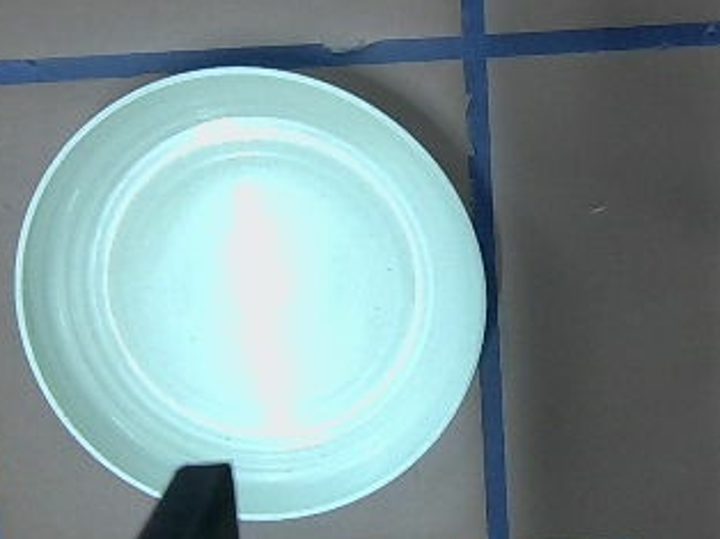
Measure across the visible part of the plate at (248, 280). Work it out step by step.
Actual size ≈ 19.8 cm
Opposite edges: (24, 231), (479, 350)
Apparent size = sqrt((479 - 24)^2 + (350 - 231)^2) = 470 px
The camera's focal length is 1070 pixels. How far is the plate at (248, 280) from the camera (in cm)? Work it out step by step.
Depth = focal length * actual size / apparent size = 1070 * 19.8 / 470 = 45.1 cm
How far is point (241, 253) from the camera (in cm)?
46.7
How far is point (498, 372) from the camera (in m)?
0.486
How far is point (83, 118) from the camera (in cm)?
46.0
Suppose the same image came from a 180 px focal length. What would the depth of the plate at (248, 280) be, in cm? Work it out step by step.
Depth = focal length * actual size / apparent size = 180 * 19.8 / 470 = 7.6 cm
